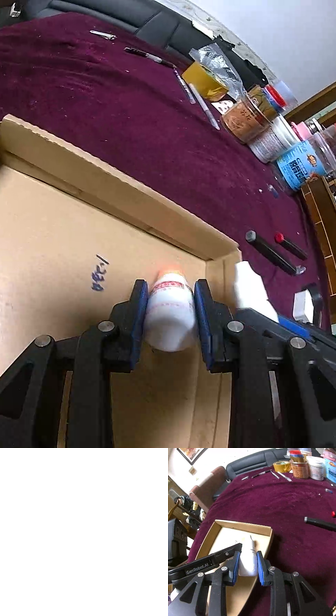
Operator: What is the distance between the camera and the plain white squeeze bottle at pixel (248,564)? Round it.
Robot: 10 cm.
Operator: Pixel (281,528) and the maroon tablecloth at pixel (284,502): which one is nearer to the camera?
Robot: Pixel (281,528).
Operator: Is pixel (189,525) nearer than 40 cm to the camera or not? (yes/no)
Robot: No.
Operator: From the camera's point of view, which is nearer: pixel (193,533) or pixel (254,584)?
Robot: Pixel (254,584).
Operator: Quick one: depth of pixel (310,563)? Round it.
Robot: 12 cm.
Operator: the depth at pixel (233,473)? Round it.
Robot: 114 cm.
